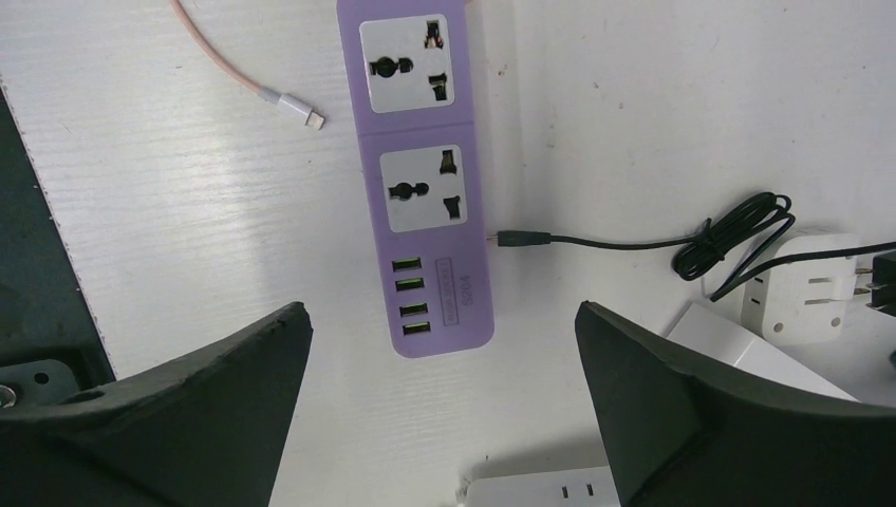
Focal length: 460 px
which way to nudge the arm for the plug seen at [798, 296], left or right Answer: right
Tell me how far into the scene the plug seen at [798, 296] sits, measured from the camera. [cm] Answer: 24.5 cm
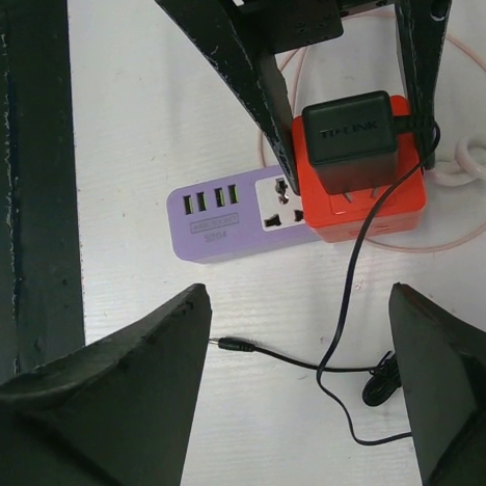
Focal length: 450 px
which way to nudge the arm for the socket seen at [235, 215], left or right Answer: left
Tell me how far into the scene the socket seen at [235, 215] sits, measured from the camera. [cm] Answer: 28.7 cm
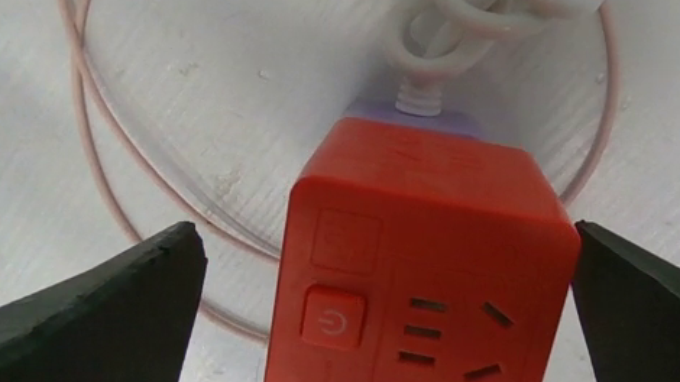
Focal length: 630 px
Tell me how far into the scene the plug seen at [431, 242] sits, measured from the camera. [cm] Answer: 12.4 cm
